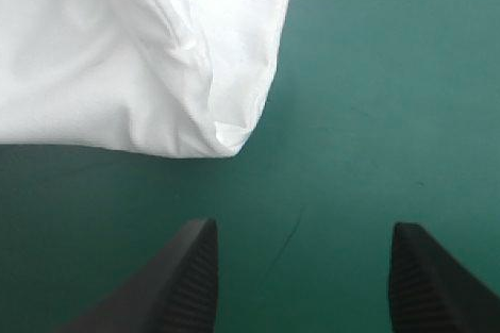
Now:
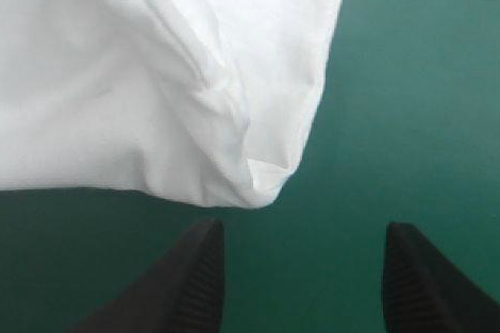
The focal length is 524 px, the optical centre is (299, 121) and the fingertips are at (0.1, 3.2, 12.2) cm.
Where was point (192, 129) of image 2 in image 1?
[167, 81]
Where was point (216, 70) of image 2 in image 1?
[186, 33]
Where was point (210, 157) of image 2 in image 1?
[182, 104]
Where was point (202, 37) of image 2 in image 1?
[177, 10]
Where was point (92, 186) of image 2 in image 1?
[84, 142]
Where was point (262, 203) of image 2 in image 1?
[226, 154]
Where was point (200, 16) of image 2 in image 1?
out of view
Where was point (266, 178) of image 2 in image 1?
[229, 135]
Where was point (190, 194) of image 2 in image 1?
[166, 145]
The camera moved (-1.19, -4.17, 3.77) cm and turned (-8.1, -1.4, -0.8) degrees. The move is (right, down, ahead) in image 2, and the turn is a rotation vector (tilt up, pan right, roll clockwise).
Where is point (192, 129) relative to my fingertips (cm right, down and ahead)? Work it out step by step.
Match in image 1: (167, 81)
Lens distortion: small
Without the rotation = (167, 81) rotated by (8.1, 1.4, 0.8) degrees = (179, 4)
Disparity in y = 4 - 129 = -125 px
Pixels from centre = 4 - 121 = -117 px
Depth = (focal length · move down - pixels from centre · move ahead) / disparity = (524 · (-4.17) - (-117) · 3.77) / (-125) = (-2185.08 - (-441.09)) / (-125) = -1743.99 / (-125) = 14.0 cm
Right of the camera = (x - centre x) · depth / focal length = (192 - 299) · 14.0 / 524 = -2.9 cm
Down from the camera = (y - centre y) · depth / focal length = (129 - 121) · 14.0 / 524 = 0.2 cm
From the fingertips = (right, down, depth) - fingertips = (-2.9, 0.2, 14.0) - (0.1, 3.2, 12.2) = (-3.0, -3.0, 1.8) cm
Between the fingers? no
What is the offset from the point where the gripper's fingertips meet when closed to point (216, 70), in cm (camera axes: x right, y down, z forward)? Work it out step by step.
Match in image 1: (186, 33)
Lens distortion: small
Without the rotation = (186, 33) rotated by (8.1, 1.4, 0.8) degrees = (197, -46)
Disparity in y = -46 - 70 = -116 px
Pixels from centre = -46 - 121 = -167 px
Depth = (focal length · move down - pixels from centre · move ahead) / disparity = (524 · (-4.17) - (-167) · 3.77) / (-116) = (-2185.08 - (-629.59)) / (-116) = -1555.49 / (-116) = 13.4 cm
Right of the camera = (x - centre x) · depth / focal length = (216 - 299) · 13.4 / 524 = -2.1 cm
Down from the camera = (y - centre y) · depth / focal length = (70 - 121) · 13.4 / 524 = -1.3 cm
From the fingertips = (right, down, depth) - fingertips = (-2.1, -1.3, 13.4) - (0.1, 3.2, 12.2) = (-2.2, -4.5, 1.2) cm
Between the fingers? no
